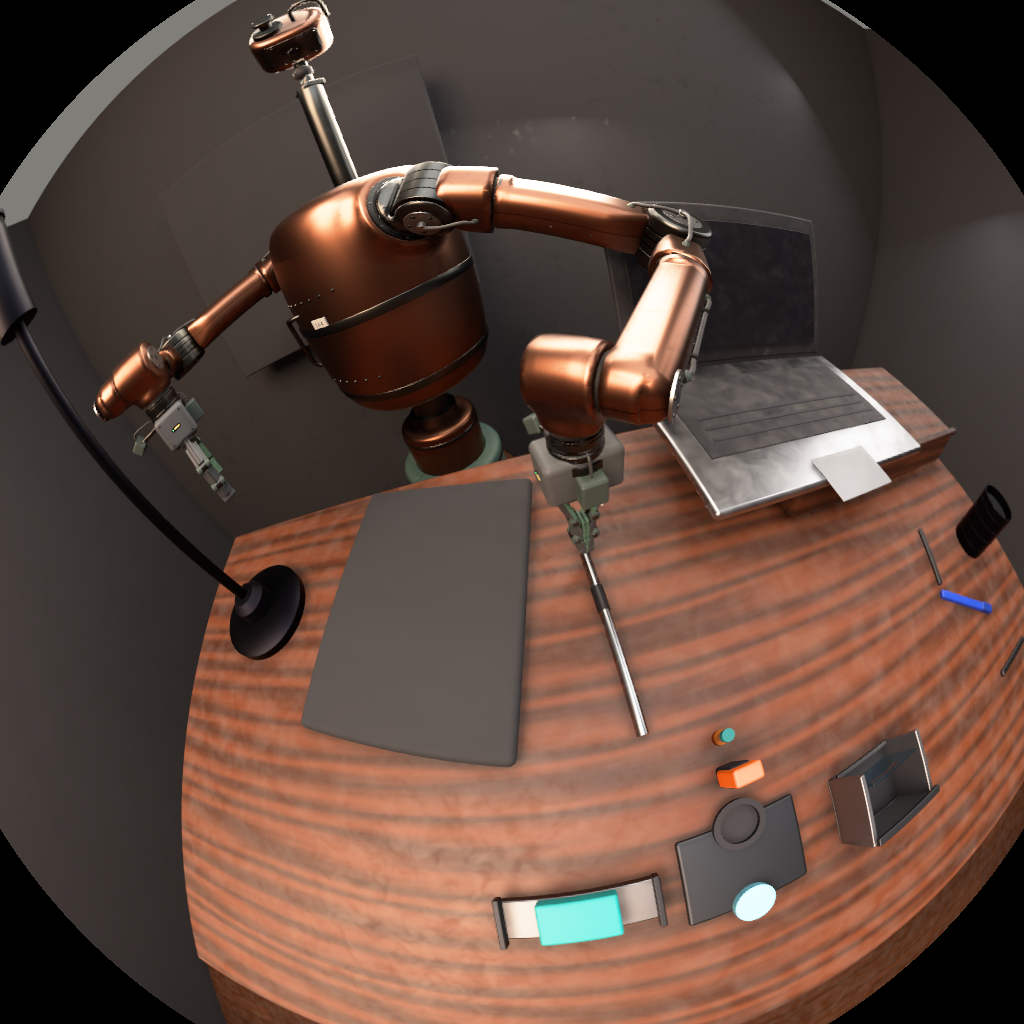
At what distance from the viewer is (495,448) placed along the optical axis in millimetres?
987

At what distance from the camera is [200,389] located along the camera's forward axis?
1.153 metres

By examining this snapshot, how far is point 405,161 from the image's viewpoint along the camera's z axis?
66.1 centimetres

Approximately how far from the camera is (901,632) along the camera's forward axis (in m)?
0.313

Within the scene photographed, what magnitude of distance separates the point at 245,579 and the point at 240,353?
0.892 meters

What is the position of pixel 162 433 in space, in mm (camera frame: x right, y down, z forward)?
(-536, -120, 363)

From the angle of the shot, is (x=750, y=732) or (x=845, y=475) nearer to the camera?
(x=750, y=732)

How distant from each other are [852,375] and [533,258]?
107.6cm

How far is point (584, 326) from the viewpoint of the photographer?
1.296 metres

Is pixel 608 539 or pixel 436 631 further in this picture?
pixel 608 539

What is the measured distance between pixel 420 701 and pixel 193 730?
22.05 inches

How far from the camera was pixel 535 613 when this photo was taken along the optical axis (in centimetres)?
50.9

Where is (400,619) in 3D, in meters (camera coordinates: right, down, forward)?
(-0.169, 0.163, 0.516)

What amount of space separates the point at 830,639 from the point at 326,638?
78.2cm

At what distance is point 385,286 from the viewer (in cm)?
49.3

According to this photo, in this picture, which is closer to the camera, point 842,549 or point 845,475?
point 845,475

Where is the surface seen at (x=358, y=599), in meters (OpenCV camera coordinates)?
(-0.255, 0.145, 0.554)

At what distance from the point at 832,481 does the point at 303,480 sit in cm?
201.0

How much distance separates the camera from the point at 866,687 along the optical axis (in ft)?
0.967

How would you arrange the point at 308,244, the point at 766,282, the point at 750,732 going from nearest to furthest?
the point at 750,732 → the point at 308,244 → the point at 766,282

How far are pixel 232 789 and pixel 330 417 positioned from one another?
1434mm

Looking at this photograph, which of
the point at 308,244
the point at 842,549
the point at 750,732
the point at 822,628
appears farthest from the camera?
the point at 842,549

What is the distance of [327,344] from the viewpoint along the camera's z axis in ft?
1.887
